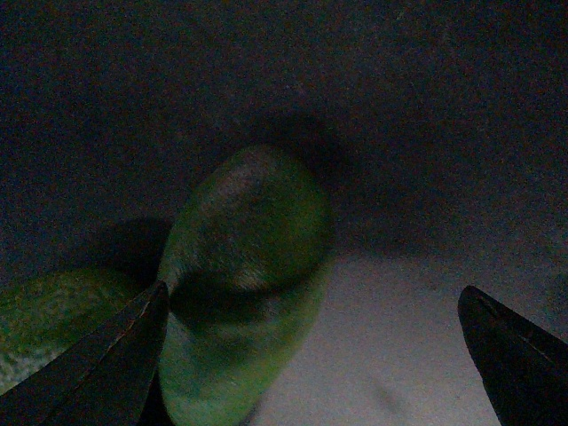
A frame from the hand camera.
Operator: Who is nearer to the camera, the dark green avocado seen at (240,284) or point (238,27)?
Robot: The dark green avocado seen at (240,284).
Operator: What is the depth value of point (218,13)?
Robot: 160 mm.
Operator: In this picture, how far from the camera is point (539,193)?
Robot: 151 mm.
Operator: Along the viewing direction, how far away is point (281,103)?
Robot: 157 mm.
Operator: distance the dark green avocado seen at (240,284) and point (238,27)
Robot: 122 mm.
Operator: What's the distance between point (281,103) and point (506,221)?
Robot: 111 mm.
